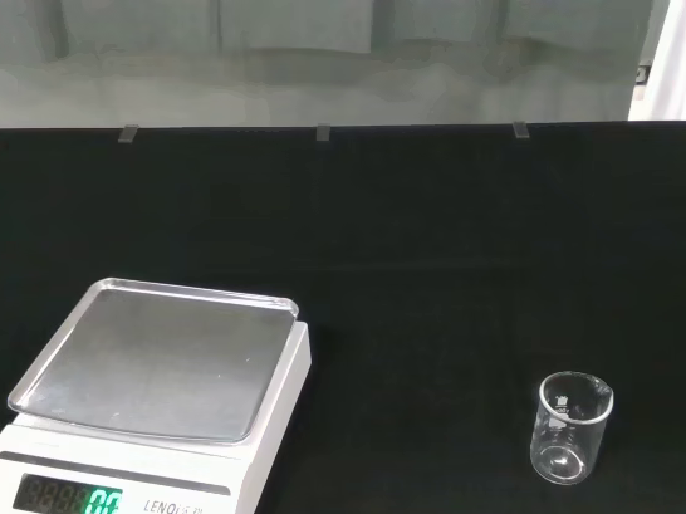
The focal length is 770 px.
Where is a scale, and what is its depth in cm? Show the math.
Position in the image: (126, 471)
Opposite edges: (15, 387), (267, 475)
Size in the image = √((267 - 15)² + (475 - 387)²) = 267 px
Actual size ≈ 19.9 cm
Depth = focal length · actual size / size in the image = 770 · 19.9 / 267 = 57.4 cm
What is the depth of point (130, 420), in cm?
56.3
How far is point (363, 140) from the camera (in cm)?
102.7
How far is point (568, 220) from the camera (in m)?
0.884
